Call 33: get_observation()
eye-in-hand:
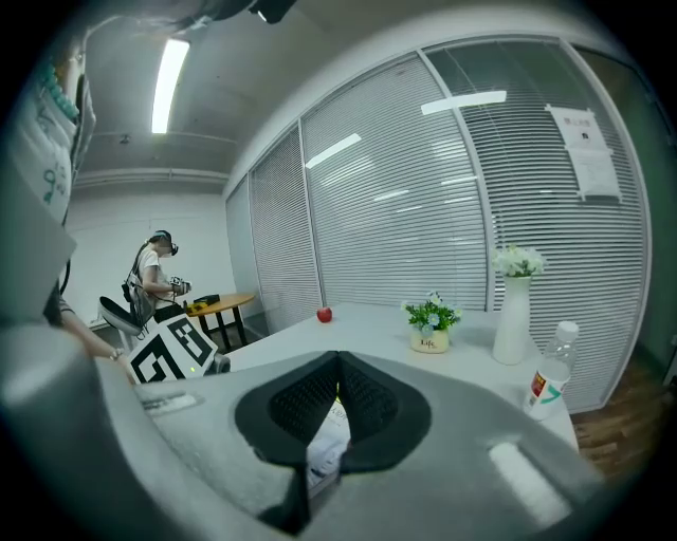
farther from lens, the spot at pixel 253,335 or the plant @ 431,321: the spot at pixel 253,335
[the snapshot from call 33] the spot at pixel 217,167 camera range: 2313 mm
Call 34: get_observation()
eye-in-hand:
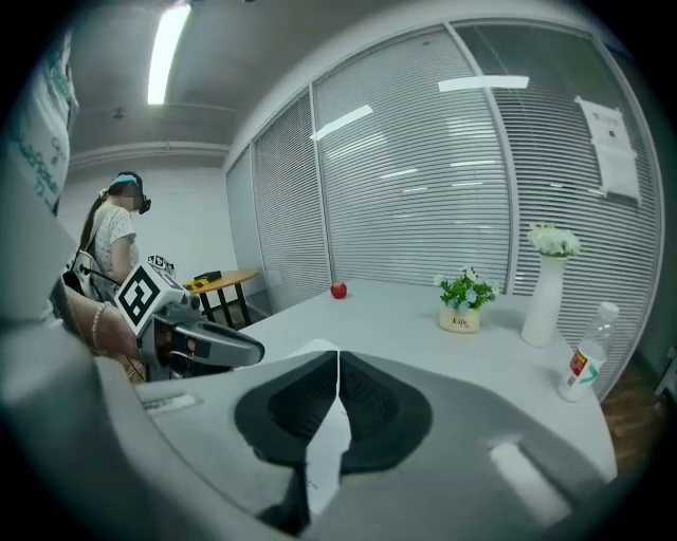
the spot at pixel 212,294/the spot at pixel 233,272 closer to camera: the spot at pixel 233,272
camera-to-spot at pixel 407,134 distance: 666 mm
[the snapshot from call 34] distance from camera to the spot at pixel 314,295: 1404 mm
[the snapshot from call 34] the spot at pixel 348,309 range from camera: 645 mm
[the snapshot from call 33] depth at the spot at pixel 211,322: 2340 mm
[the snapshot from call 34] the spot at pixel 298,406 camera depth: 64 mm
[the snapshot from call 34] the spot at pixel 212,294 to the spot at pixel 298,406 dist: 3230 mm
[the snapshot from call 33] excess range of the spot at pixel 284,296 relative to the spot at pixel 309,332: 905 mm
